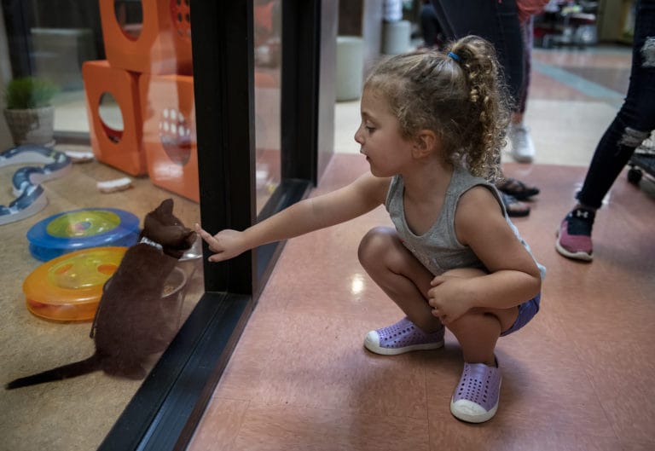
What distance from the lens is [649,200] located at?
2088 millimetres

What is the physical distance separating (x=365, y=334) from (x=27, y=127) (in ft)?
2.63

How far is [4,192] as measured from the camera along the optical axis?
3.97ft

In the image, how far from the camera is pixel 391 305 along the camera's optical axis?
134 cm

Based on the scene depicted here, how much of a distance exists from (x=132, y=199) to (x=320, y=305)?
63 cm

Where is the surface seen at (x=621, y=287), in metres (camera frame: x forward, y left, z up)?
(1.46, -0.73, -0.15)

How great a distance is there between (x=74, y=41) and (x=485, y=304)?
116 centimetres

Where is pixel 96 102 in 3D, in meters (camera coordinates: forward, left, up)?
(1.72, 0.67, 0.36)

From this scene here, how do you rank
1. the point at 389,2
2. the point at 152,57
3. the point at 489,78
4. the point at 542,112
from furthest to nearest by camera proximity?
the point at 389,2
the point at 542,112
the point at 152,57
the point at 489,78

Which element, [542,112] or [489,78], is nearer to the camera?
[489,78]

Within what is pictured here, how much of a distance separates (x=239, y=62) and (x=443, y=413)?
2.35 feet

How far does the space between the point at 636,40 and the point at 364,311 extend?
952 mm

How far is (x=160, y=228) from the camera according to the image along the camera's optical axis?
1.21 m

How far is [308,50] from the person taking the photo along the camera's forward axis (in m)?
1.96

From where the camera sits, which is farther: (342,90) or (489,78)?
(342,90)

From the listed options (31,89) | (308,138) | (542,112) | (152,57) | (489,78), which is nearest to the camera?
(489,78)

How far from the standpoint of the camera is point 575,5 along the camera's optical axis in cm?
900

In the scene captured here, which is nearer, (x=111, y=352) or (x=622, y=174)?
(x=111, y=352)

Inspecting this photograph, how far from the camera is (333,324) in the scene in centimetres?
125

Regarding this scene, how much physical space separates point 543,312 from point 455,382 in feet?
1.22

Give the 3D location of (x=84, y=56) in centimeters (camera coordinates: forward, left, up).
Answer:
(154, 64, 44)

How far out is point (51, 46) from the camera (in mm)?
1288

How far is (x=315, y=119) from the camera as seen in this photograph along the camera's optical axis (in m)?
2.07
